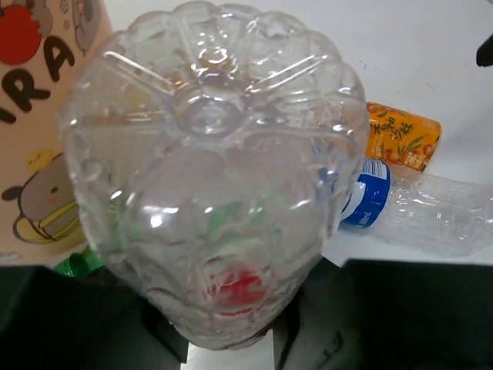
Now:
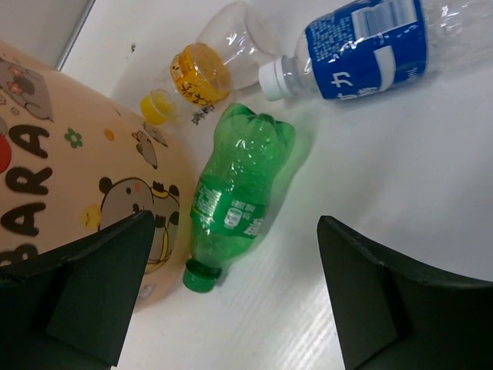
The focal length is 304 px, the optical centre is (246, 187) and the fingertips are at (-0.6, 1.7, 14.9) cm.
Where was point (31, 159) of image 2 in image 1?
[43, 74]
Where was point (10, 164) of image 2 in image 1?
[24, 64]
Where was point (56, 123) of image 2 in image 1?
[84, 60]
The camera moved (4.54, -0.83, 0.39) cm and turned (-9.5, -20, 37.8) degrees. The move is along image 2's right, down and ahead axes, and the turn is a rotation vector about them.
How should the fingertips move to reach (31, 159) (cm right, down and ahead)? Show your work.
In image 1: (43, 74)
Lens distortion: small
Without the rotation = (43, 74) rotated by (9.5, 20, -37.8) degrees = (126, 143)
Shift in x = 126 − 31 = 95 px
Pixels from centre = 126 − 246 = -120 px
Depth = (focal length × move right − pixels from centre × move ahead) / shift = (304 × 4.54 − (-120) × 0.39) / 95 = (1380.16 − (-46.8)) / 95 = 1426.96 / 95 = 15.0 cm
Right of the camera = (x − centre x) × depth / focal length = (31 − 246) × 15.0 / 304 = -10.6 cm
Down from the camera = (y − centre y) × depth / focal length = (159 − 187) × 15.0 / 304 = -1.4 cm
From the fingertips = (right, down, depth) − fingertips = (-10.6, -1.4, 15.0) − (-0.6, 1.7, 14.9) = (-10.0, -3.1, 0.1) cm
Is that point where the fingertips would close? no
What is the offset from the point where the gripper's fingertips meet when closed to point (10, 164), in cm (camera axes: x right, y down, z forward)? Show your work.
In image 1: (24, 64)
Lens distortion: small
Without the rotation = (24, 64) rotated by (9.5, 20, -37.8) degrees = (111, 146)
Shift in x = 111 − 10 = 101 px
Pixels from centre = 111 − 246 = -135 px
Depth = (focal length × move right − pixels from centre × move ahead) / shift = (304 × 4.54 − (-135) × 0.39) / 101 = (1380.16 − (-52.65)) / 101 = 1432.81 / 101 = 14.2 cm
Right of the camera ≈ -11.2 cm
Down from the camera ≈ -1.1 cm
From the fingertips = (right, down, depth) − fingertips = (-11.2, -1.1, 14.2) − (-0.6, 1.7, 14.9) = (-10.6, -2.8, -0.7) cm
Is that point where the fingertips would close? no
